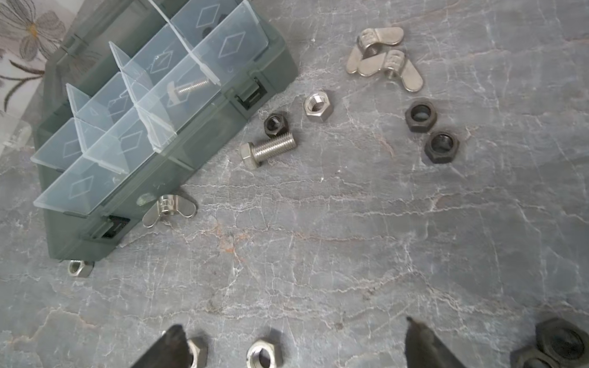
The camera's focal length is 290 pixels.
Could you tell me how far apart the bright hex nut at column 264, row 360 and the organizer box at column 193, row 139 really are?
I get 18.6 centimeters.

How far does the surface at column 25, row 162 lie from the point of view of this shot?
Estimated at 45.1 centimeters.

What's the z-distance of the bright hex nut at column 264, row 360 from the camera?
22.4 centimeters, roughly.

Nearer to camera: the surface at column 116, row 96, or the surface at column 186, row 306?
That's the surface at column 186, row 306.

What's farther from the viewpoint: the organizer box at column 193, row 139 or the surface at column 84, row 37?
The surface at column 84, row 37 is further away.

